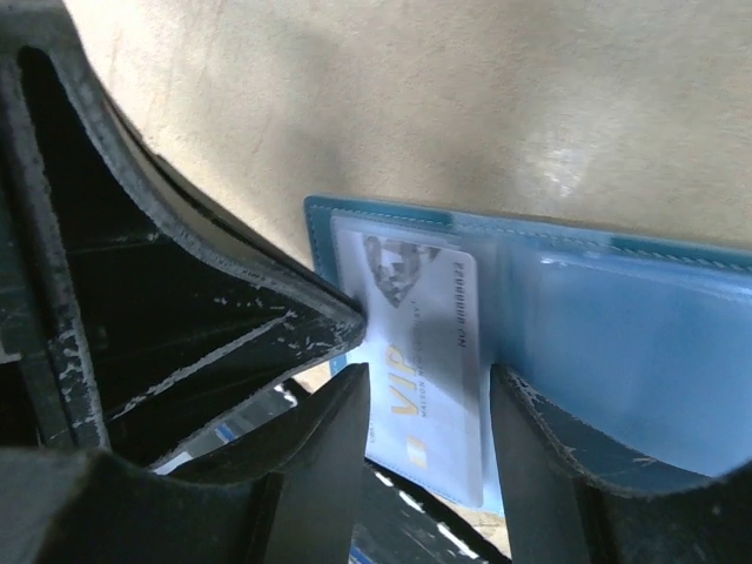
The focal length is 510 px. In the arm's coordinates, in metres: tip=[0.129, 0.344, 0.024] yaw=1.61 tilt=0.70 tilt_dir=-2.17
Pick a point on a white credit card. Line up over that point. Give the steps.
White credit card: at (408, 279)
Going straight down, the gripper lands at: (439, 369)
Error right in the image ≈ -0.012 m
Error up in the image ≈ 0.025 m
Image right, in the arm's axes = (cos(yaw), sin(yaw)) = (cos(1.61), sin(1.61)) = (-0.039, 0.999)
Image up, in the arm's axes = (-sin(yaw), cos(yaw)) = (-0.999, -0.039)
Move = error right * image right + error up * image up = -0.012 * (-0.039, 0.999) + 0.025 * (-0.999, -0.039) = (-0.025, -0.013) m
Goal = tip + move = (0.129, 0.344) + (-0.025, -0.013) = (0.104, 0.331) m
Length of the move = sqrt((-0.025)^2 + (-0.013)^2) = 0.028 m
Lined up before moving (within 0.02 m)? 0.028 >= 0.02, so no
